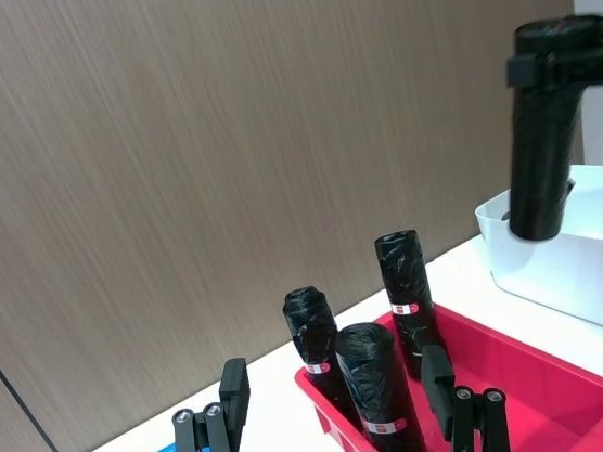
- the white box near (576, 244) observed depth (centimeters): 42.8
- the spot at pixel (265, 198) observed depth (centimeters): 57.3
- the spot at pixel (575, 211) observed depth (centimeters): 61.5
- the spot at pixel (112, 412) observed depth (centimeters): 54.1
